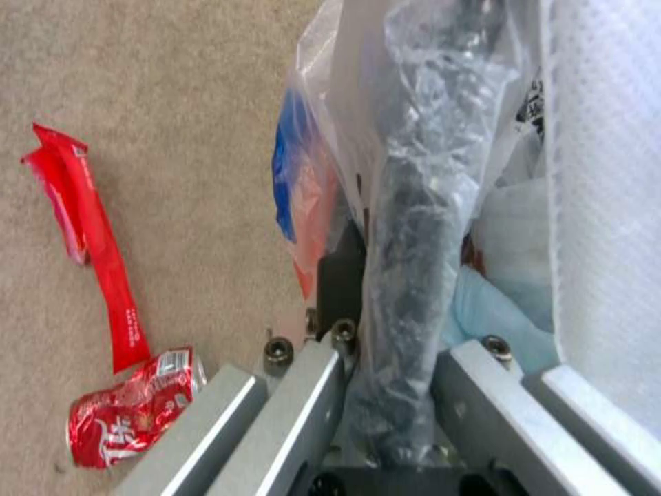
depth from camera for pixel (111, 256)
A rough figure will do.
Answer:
15 in
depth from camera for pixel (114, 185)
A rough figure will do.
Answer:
17 in
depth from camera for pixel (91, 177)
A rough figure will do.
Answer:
15 in
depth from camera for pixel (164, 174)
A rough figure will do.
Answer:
18 in
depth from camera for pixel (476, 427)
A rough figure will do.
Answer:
3 in
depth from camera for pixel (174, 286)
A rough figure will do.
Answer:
17 in
